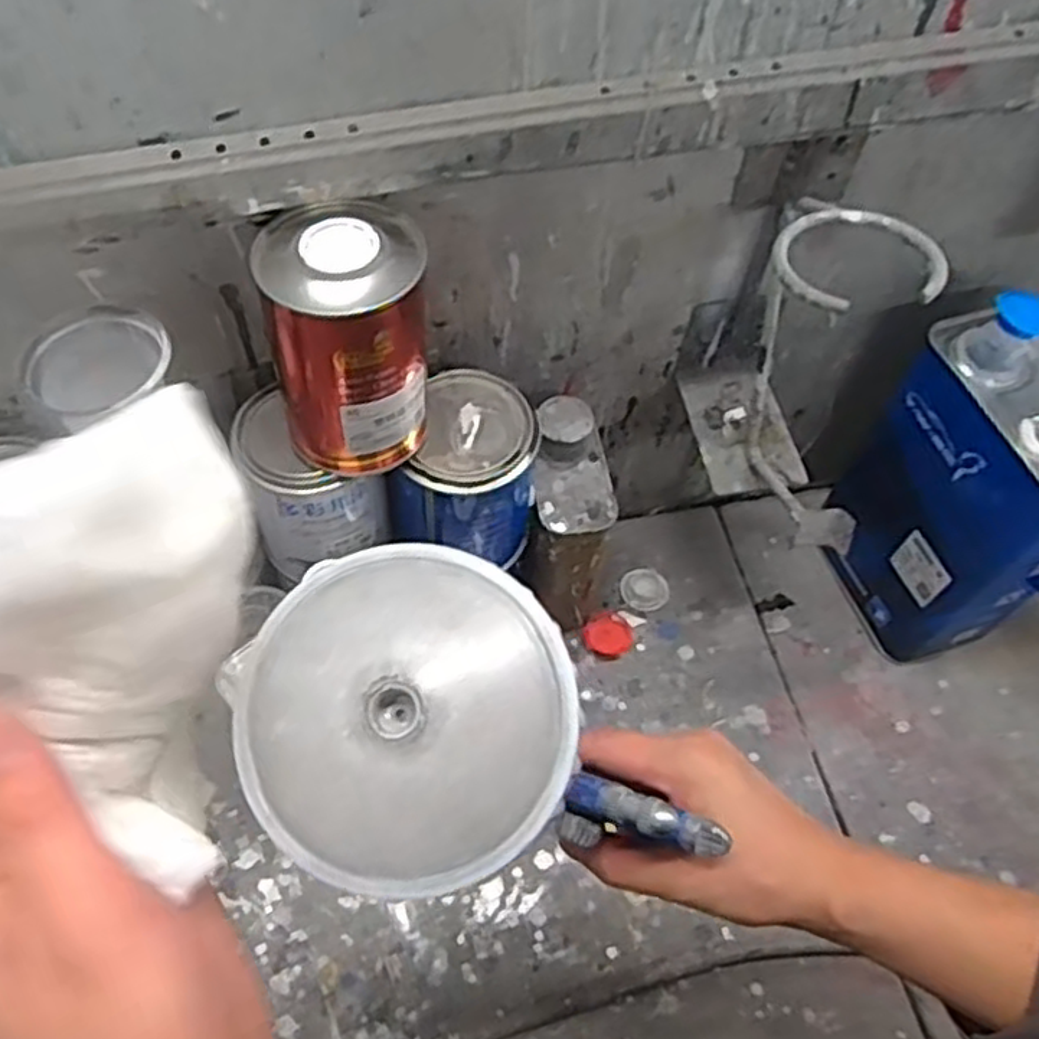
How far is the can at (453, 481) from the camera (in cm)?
67.8
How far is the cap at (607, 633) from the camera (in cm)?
83.1
